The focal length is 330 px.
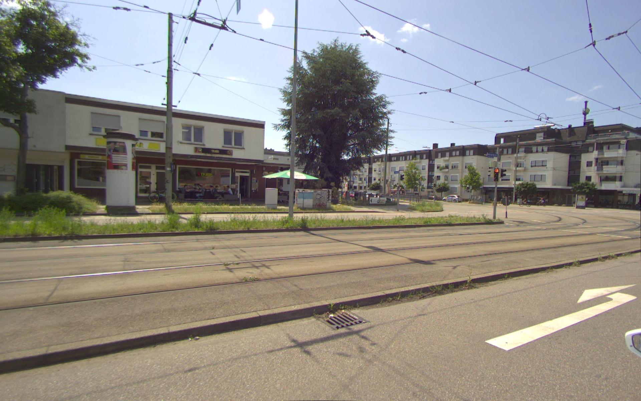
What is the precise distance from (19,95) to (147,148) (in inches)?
344

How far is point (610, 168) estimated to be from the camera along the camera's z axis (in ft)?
195

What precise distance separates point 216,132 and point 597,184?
226ft

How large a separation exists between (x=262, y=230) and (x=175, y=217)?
2835mm

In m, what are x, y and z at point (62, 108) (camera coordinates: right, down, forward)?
(-17.26, -6.05, 21.82)

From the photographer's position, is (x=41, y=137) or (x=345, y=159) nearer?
(x=41, y=137)

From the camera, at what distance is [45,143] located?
21423 mm

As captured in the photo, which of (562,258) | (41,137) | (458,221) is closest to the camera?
(562,258)

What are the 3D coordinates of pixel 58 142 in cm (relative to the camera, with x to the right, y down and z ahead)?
(-1753, -385, 2179)

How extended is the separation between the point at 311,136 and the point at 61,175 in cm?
2363

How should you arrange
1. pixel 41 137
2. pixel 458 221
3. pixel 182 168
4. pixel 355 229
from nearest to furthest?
pixel 355 229 → pixel 458 221 → pixel 41 137 → pixel 182 168

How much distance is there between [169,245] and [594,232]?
16.3 m

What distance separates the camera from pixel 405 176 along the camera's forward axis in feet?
260

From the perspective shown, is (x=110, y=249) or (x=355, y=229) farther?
(x=355, y=229)

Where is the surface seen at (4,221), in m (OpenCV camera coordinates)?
(-8.01, 0.44, 8.27)

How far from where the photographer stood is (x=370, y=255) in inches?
290

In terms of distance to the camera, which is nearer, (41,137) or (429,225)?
(429,225)

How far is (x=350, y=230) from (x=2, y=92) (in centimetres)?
1637

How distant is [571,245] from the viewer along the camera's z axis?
948 cm

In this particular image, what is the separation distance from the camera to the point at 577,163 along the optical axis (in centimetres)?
6515

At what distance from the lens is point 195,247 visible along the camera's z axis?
768cm

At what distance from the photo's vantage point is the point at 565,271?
273 inches

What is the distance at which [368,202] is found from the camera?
32.0 m
